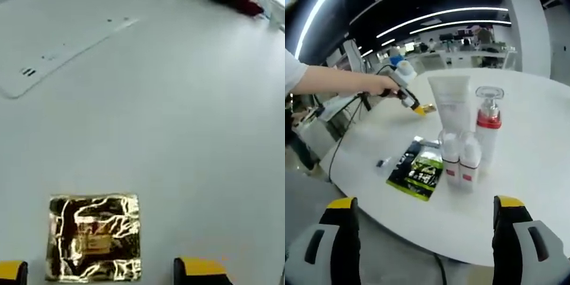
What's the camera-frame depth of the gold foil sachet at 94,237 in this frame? 12.0 centimeters
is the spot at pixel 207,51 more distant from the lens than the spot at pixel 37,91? Yep
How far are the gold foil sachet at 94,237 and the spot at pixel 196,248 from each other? 7.5 centimeters
